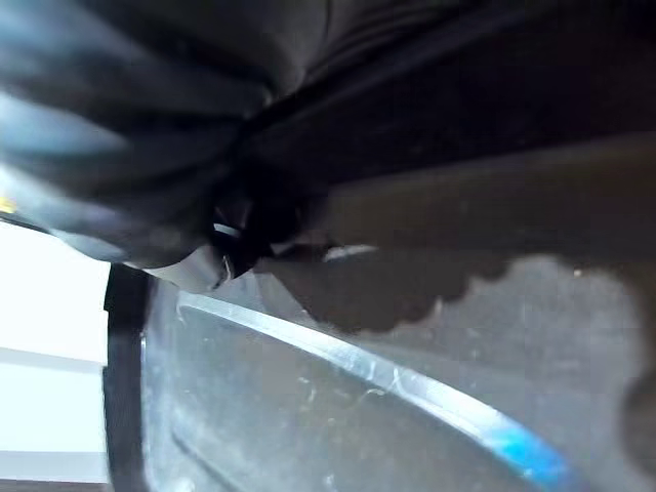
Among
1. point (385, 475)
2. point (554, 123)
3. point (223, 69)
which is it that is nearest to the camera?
point (223, 69)

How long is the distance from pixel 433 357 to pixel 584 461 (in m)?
0.04

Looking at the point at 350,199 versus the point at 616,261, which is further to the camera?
the point at 350,199

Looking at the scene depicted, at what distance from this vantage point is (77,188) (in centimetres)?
5.8

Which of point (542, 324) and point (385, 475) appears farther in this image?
point (385, 475)

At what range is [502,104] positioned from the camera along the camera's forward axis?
0.247 feet

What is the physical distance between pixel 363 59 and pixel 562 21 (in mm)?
39

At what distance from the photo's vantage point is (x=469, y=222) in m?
0.09

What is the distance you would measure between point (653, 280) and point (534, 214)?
2.6 cm

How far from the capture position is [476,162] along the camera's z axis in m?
0.09

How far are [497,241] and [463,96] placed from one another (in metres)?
0.04

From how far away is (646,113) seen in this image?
6.5 centimetres

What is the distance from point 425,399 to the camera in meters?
0.10

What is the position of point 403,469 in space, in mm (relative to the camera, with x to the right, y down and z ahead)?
(28, 63, 99)

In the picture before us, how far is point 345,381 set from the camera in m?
0.11

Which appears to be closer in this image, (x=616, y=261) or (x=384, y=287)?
(x=616, y=261)

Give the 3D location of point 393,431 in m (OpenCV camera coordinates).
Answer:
(0.025, 0.053, 0.102)

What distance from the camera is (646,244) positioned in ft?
0.21

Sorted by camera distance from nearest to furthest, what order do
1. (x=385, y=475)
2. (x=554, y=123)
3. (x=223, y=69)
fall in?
(x=223, y=69) < (x=554, y=123) < (x=385, y=475)

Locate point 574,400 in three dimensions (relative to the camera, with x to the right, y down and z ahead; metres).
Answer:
(0.059, 0.031, 0.072)

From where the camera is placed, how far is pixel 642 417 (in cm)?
6.4

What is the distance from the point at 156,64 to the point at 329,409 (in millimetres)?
113
